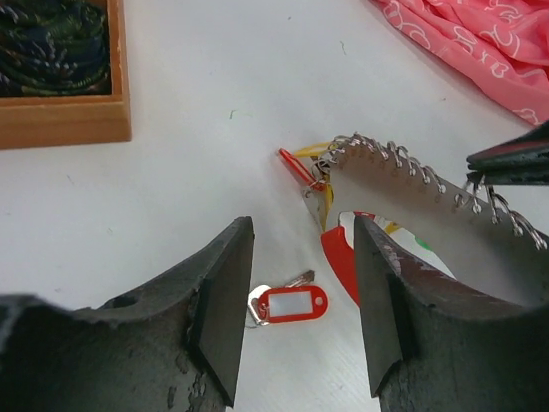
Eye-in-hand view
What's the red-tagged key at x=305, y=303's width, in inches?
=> 0.8
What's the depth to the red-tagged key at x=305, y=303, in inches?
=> 10.4
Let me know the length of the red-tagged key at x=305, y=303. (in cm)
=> 4.7
